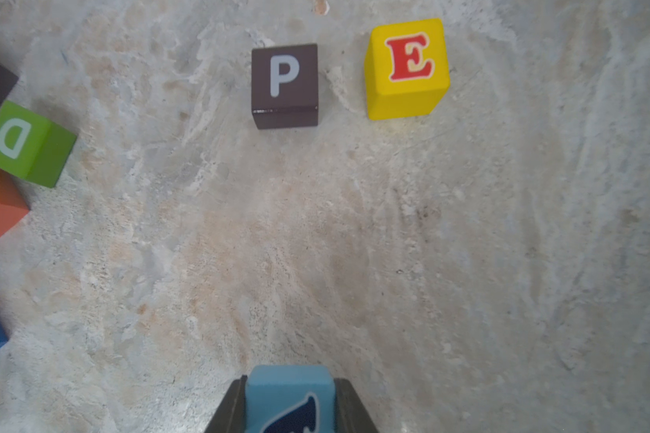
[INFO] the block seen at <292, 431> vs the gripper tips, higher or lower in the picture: lower
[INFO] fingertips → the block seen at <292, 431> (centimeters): 1.4
